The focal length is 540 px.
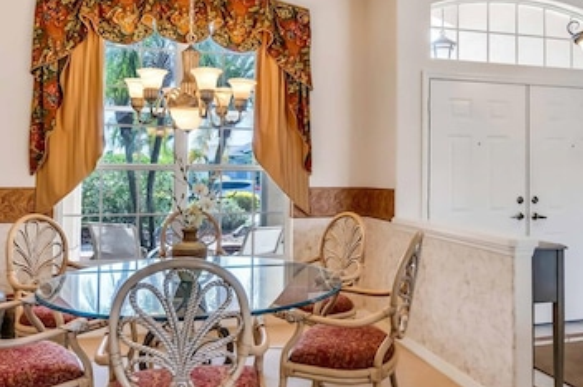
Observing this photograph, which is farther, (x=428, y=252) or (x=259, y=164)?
(x=259, y=164)

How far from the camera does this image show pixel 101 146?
4.06m

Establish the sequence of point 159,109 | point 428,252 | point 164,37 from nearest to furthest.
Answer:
1. point 159,109
2. point 428,252
3. point 164,37

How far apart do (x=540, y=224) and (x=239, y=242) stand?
2.48 metres

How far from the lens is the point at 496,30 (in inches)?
168

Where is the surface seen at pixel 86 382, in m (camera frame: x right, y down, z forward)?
(-0.79, 0.74, 2.20)

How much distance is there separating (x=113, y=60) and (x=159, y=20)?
0.48 metres

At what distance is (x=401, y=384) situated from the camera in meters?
3.14

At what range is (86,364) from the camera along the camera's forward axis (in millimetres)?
2226

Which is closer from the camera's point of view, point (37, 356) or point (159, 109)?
point (37, 356)

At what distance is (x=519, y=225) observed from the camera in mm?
4229

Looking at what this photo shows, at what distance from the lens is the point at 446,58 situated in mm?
4116

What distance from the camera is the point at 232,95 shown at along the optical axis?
8.73ft

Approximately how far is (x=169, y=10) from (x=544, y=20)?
3.07 m

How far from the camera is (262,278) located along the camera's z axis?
2637 millimetres

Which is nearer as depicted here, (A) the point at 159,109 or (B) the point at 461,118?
(A) the point at 159,109

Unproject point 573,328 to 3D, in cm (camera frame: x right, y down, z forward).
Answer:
(229, 109, 415)

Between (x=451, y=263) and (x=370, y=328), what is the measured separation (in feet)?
2.82

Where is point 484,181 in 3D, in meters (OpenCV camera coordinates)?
(1.56, -0.10, 4.17)

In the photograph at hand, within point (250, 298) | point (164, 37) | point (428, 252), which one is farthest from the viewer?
point (164, 37)

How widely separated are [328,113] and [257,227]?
3.67 ft

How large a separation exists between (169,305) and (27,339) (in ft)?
2.34

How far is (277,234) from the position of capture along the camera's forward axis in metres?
4.49
